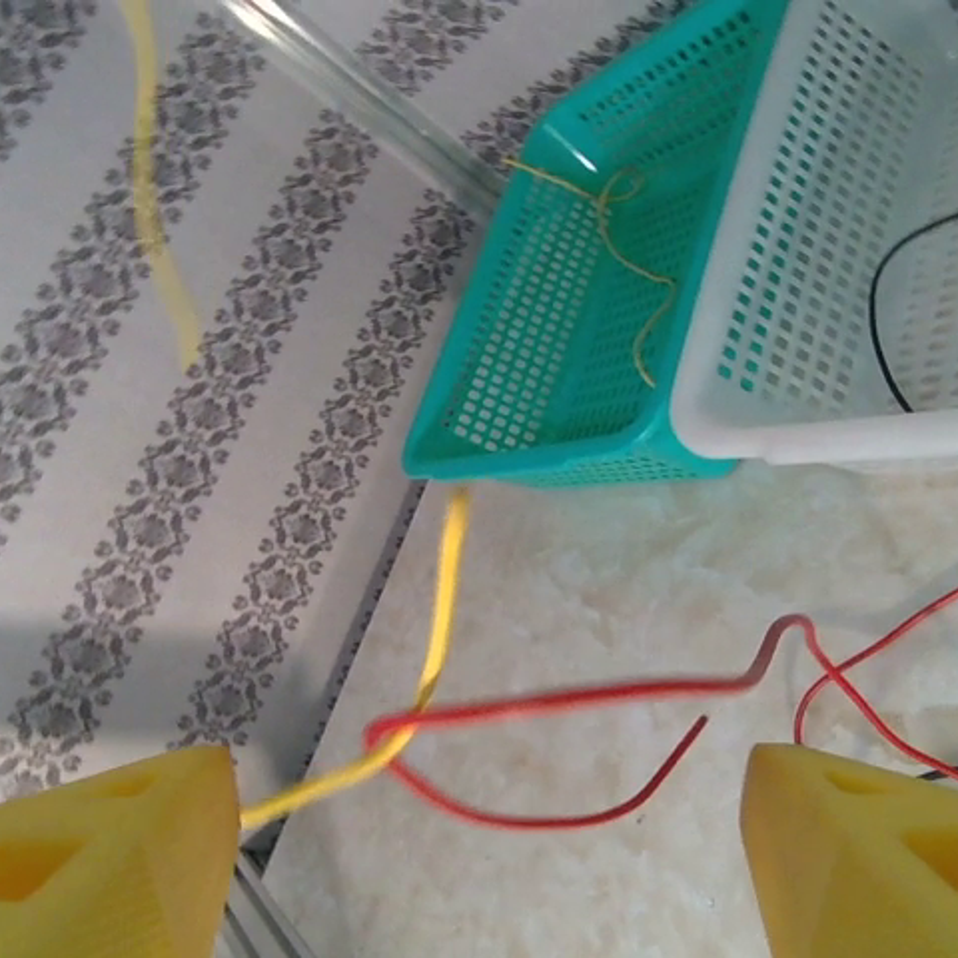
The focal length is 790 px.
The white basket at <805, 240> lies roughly 39.8 centimeters from the fingertips.
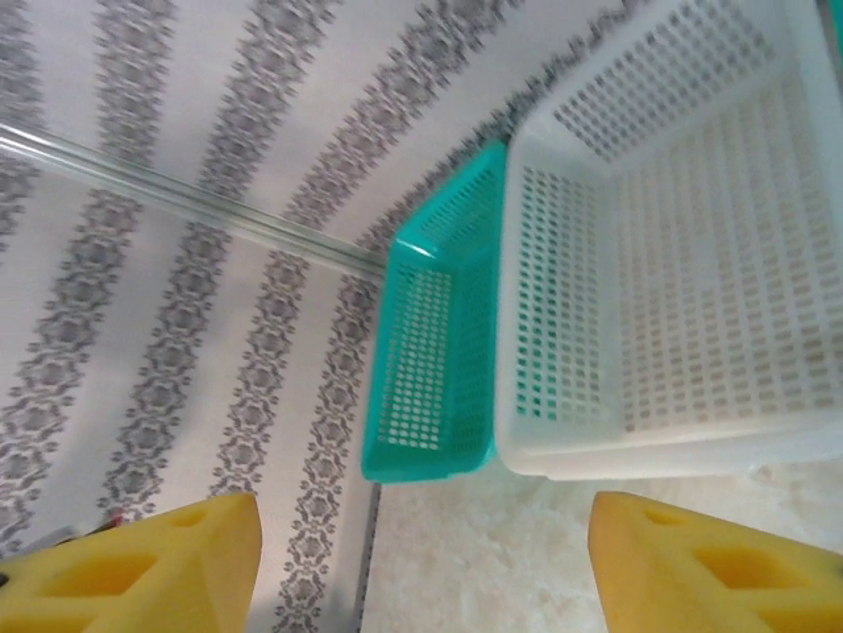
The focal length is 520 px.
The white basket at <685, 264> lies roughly 40.2 centimeters from the fingertips.
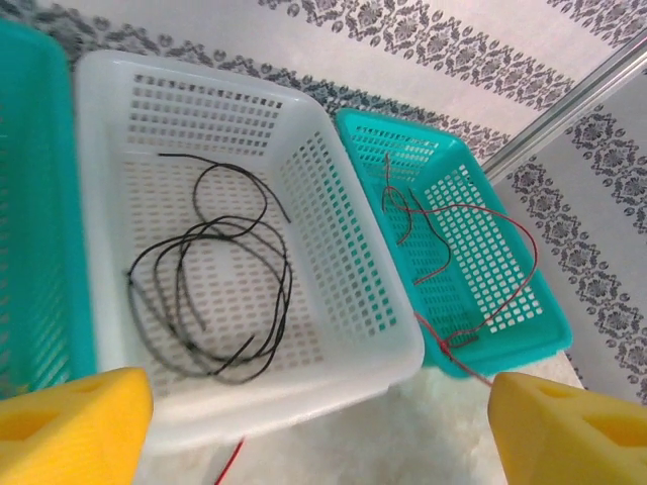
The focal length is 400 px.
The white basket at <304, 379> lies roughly 32.6 centimeters from the fingertips.
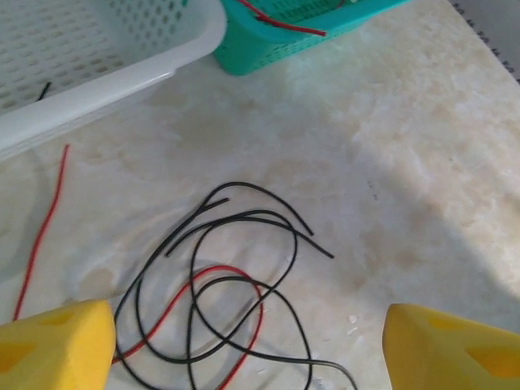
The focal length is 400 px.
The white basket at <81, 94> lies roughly 18.0 centimeters from the fingertips.
